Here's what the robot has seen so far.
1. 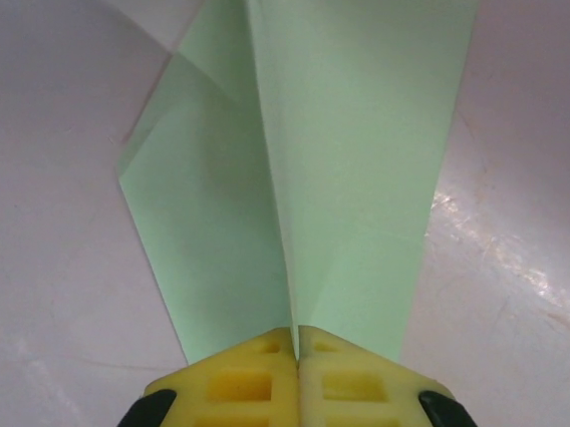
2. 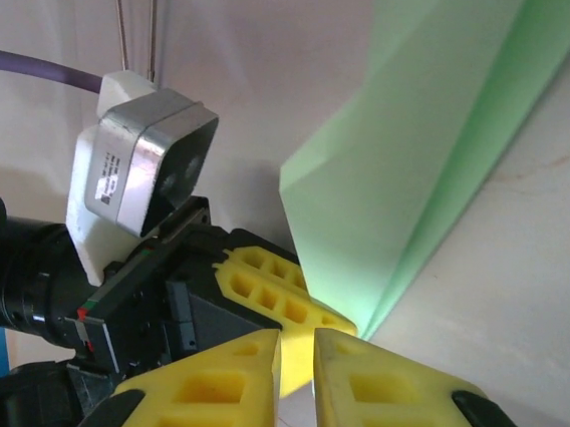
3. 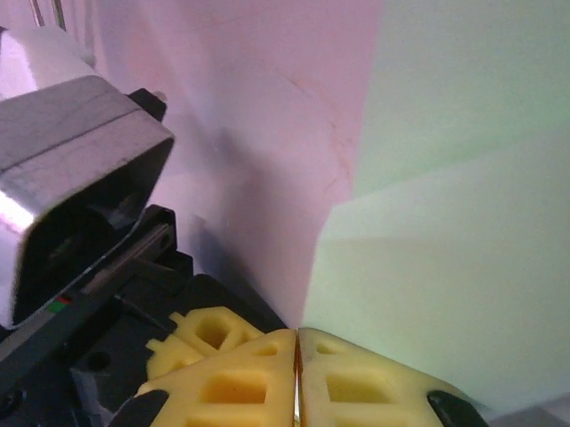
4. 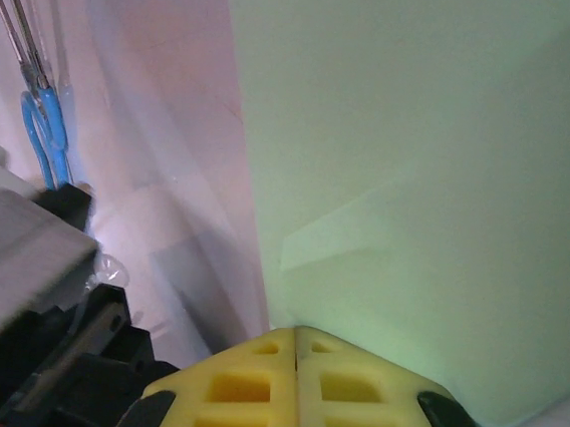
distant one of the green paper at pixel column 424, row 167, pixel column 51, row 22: pixel column 51, row 22
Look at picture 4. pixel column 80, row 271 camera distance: 3 inches
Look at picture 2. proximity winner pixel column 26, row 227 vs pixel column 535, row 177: pixel column 535, row 177
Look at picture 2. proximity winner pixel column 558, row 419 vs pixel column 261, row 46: pixel column 558, row 419
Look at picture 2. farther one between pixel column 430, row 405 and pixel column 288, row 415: pixel column 288, row 415
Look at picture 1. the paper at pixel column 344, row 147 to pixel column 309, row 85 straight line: 1 inch
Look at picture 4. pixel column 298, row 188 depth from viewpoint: 3 inches
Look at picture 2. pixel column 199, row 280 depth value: 6 inches
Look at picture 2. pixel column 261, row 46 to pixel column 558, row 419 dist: 8 inches
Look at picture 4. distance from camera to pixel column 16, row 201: 3 inches
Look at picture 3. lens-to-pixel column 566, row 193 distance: 2 inches
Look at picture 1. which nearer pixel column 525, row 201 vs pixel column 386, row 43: pixel column 525, row 201
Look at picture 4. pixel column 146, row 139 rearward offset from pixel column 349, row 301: 3 inches
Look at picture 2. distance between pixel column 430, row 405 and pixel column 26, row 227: 8 inches
